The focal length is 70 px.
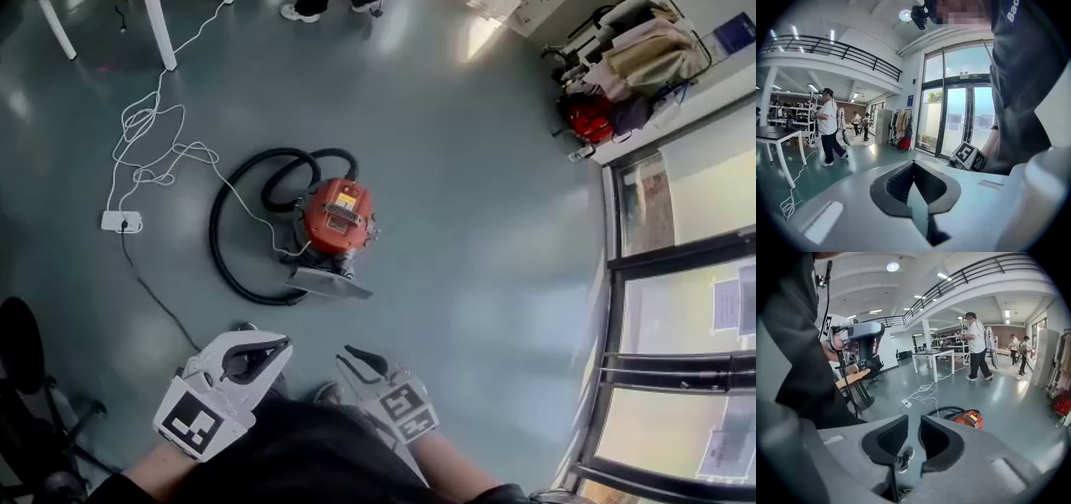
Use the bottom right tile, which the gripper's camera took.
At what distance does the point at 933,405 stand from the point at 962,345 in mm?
2626

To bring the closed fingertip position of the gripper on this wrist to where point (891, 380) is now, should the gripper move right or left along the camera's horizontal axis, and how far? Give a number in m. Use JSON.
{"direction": "left", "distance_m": 0.844}

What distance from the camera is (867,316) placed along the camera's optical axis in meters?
5.659

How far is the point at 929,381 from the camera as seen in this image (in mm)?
2031

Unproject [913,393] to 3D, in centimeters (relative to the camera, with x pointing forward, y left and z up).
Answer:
(167.3, 1.6, -33.5)

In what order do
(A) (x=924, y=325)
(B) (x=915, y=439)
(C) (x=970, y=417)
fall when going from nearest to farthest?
(C) (x=970, y=417) < (B) (x=915, y=439) < (A) (x=924, y=325)

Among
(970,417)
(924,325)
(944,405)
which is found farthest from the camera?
(924,325)

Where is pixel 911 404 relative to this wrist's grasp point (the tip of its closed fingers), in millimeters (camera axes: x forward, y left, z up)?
(1265, 44, -433)

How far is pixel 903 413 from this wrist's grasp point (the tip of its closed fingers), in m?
1.240

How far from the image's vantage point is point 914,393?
1.669 metres

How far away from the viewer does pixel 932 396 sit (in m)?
1.454

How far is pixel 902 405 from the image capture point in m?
1.408

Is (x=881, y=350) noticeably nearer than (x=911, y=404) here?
No

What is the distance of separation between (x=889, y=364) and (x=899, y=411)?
3357 mm

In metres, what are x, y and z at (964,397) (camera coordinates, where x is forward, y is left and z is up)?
(1.232, -0.947, -0.343)

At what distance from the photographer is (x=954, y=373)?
2.178m

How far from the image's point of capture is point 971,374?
163.1cm

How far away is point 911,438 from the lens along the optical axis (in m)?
0.799

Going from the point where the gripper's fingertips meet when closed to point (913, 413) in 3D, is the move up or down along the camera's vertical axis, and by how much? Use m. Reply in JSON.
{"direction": "down", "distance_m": 0.525}

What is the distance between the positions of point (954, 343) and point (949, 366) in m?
1.067

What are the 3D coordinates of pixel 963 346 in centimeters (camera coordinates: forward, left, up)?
(244.1, -189.9, 124.8)

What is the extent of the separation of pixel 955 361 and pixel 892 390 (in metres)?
3.074

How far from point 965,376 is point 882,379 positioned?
3013 mm

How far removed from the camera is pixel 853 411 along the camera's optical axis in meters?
1.417

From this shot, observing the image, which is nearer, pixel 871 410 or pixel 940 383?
pixel 871 410

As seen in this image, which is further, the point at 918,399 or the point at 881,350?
the point at 881,350

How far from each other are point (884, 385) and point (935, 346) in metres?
3.234
